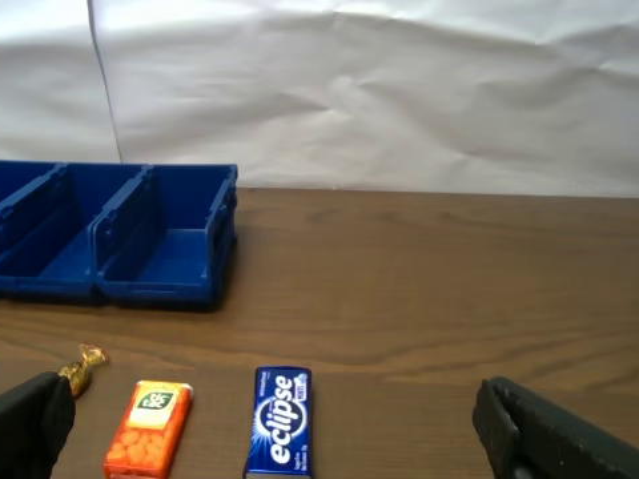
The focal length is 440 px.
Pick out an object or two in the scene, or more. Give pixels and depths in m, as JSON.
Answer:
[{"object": "blue box", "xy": [280, 419], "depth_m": 0.261}, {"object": "white wall", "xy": [388, 92], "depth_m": 0.563}, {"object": "orange box", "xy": [149, 429], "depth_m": 0.256}, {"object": "blue three-compartment tray", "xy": [53, 233], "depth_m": 0.436}]

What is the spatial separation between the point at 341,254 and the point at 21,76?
1.580 feet

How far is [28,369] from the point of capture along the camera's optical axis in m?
0.31

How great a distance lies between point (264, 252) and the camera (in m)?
0.47

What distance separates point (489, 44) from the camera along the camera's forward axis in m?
0.54

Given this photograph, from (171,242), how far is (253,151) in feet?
0.62

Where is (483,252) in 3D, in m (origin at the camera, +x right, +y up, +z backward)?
(0.178, -0.014, -0.495)

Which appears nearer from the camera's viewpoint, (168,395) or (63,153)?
(168,395)

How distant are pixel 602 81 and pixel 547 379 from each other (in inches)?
16.27

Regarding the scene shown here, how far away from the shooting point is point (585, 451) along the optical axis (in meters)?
0.07

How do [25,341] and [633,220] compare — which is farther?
[633,220]

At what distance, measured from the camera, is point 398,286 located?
0.43m

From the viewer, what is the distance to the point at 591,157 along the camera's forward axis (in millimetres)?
615

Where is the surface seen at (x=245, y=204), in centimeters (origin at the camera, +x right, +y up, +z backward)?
(-10.0, 4.7, -57.7)

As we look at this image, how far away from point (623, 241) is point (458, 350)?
30.5cm

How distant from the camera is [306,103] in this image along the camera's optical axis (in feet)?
1.86

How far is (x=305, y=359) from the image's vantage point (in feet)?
1.11
